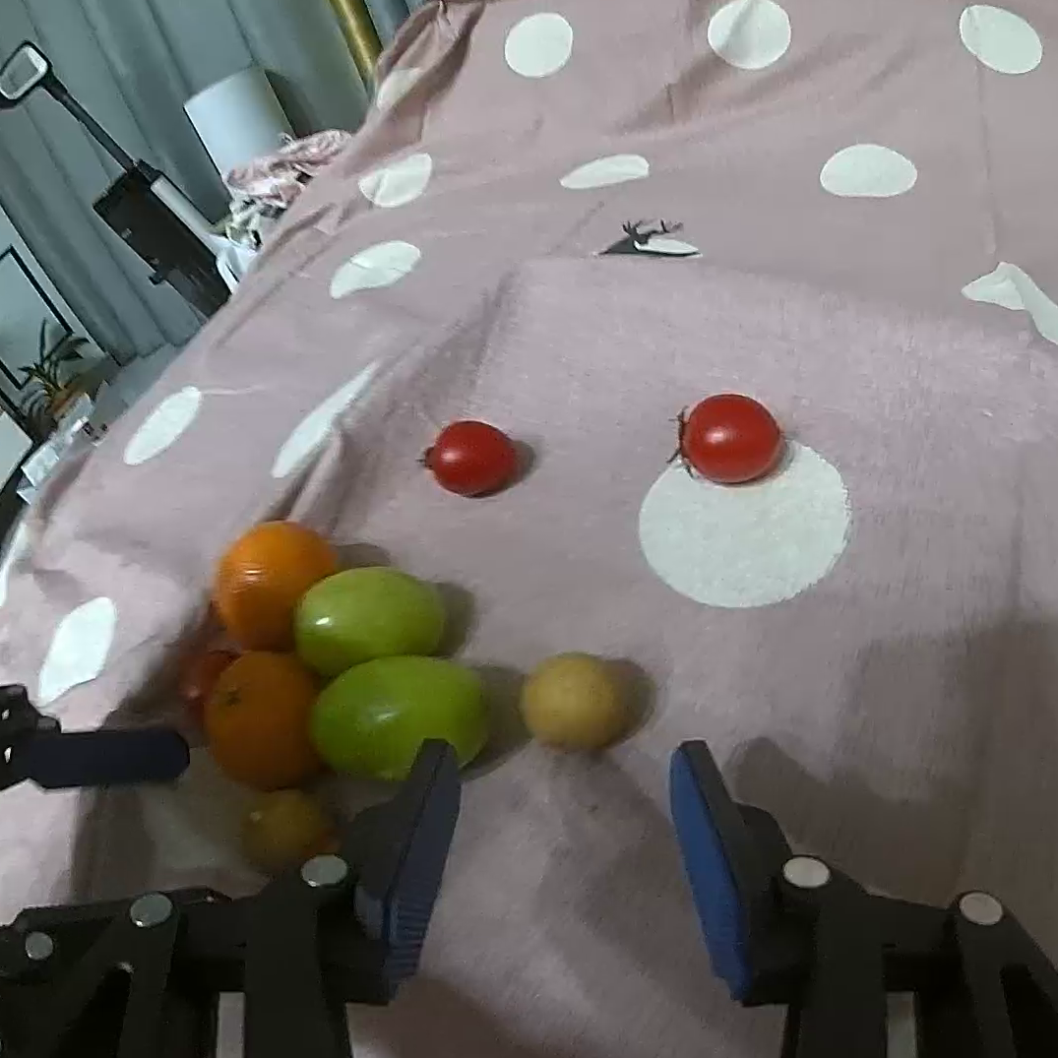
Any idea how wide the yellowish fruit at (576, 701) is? It's about 3 centimetres across.
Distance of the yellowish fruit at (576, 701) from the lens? 15 centimetres.
